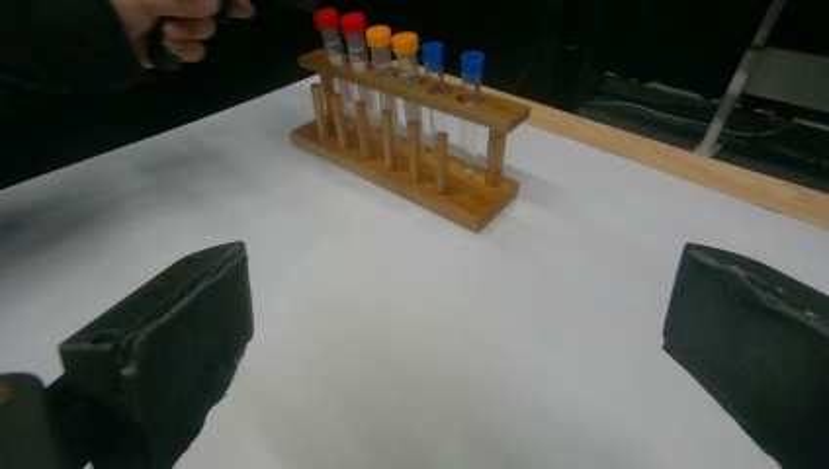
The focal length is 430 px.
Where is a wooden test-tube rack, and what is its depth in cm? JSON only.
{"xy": [415, 170], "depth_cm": 37.0}
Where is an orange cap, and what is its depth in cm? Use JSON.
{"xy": [403, 40], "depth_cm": 33.8}
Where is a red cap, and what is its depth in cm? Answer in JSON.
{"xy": [323, 24], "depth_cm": 36.7}
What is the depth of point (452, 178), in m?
0.383
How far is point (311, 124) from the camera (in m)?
0.466
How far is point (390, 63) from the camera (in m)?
0.373
